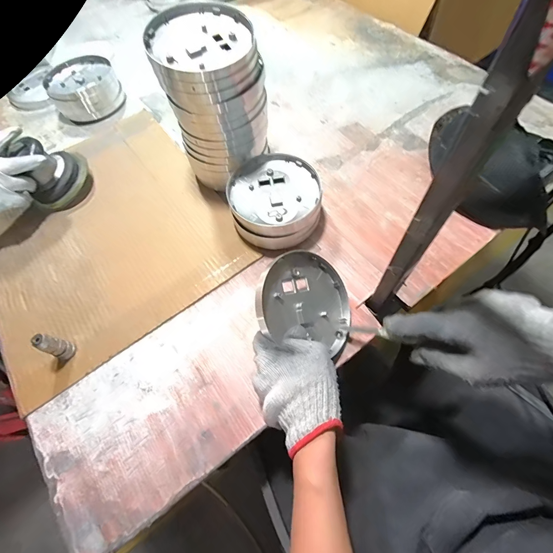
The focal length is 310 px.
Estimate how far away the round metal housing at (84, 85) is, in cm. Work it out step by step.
Edge pixels: (54, 105), (116, 74)
Physical size ≈ 14.8 cm
Size in the image = √((116 - 54)² + (105 - 74)²) = 69 px
Depth = focal length · physical size / size in the image = 310 · 14.8 / 69 = 66.5 cm
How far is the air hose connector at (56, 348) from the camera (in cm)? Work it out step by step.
Edge pixels: (33, 335), (73, 356)
Physical size ≈ 5.9 cm
Size in the image = √((73 - 33)² + (356 - 335)²) = 45 px
Depth = focal length · physical size / size in the image = 310 · 5.9 / 45 = 40.6 cm
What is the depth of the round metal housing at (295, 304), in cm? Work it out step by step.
Edge pixels: (279, 256), (336, 362)
Physical size ≈ 15.3 cm
Size in the image = √((336 - 279)² + (362 - 256)²) = 120 px
Depth = focal length · physical size / size in the image = 310 · 15.3 / 120 = 39.5 cm
